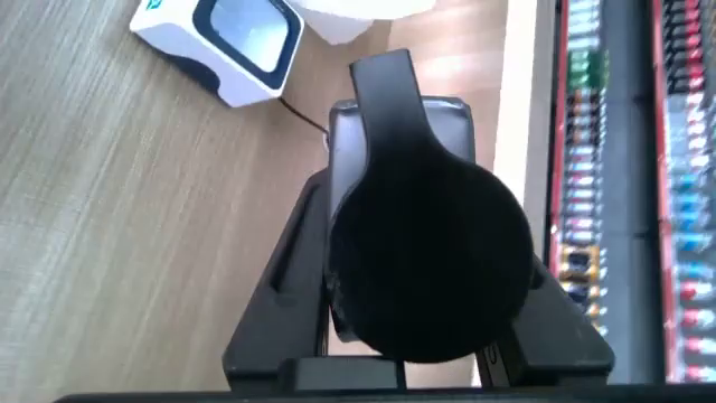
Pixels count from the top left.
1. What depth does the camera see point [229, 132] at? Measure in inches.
Approx. 14 in
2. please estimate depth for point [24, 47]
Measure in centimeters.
Approx. 23 cm
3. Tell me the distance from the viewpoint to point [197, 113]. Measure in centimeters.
Approx. 33 cm
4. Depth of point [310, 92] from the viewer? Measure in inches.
Approx. 18 in
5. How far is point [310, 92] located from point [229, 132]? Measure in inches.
Approx. 6 in
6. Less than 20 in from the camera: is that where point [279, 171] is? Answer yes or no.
Yes
